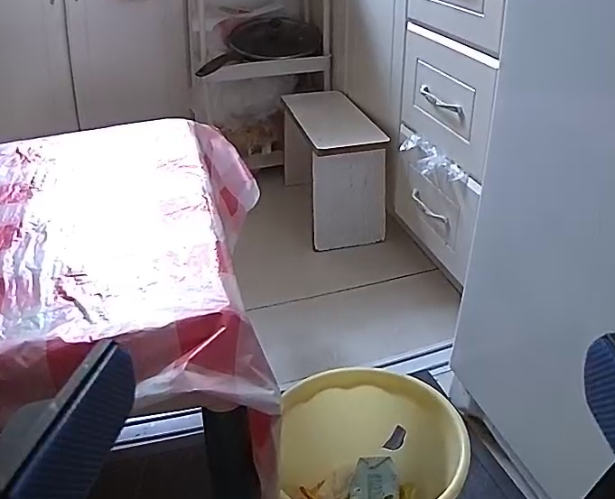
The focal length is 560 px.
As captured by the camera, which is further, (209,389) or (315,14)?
(315,14)

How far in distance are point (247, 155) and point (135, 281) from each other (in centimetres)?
112.2

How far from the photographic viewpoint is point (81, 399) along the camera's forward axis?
96 millimetres

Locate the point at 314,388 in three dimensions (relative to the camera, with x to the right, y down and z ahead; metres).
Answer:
(0.007, 0.162, 0.631)

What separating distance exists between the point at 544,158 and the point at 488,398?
1.214 ft

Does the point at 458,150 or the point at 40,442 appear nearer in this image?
the point at 40,442

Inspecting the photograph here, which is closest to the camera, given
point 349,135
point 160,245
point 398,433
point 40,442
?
point 40,442

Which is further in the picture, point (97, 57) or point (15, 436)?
point (97, 57)

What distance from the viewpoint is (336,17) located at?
1406 millimetres

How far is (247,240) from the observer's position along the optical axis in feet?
4.449

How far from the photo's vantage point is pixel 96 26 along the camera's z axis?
57.56 inches

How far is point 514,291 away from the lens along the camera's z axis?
2.103 ft

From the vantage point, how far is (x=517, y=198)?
0.600 metres

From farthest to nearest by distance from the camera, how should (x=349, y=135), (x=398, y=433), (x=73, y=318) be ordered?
(x=349, y=135) → (x=398, y=433) → (x=73, y=318)

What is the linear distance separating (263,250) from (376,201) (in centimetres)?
29.1

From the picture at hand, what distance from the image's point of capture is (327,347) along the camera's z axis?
105.5 cm

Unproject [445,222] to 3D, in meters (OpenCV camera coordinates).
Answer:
(0.267, -0.051, 1.050)

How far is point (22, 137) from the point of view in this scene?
1.575 metres

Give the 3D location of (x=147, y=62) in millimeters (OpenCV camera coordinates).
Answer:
(-495, -553, 1568)

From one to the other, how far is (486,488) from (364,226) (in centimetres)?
70.8

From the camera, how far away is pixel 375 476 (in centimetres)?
67.8

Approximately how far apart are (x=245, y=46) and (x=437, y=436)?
1.224 metres

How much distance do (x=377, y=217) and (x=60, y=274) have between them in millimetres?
901
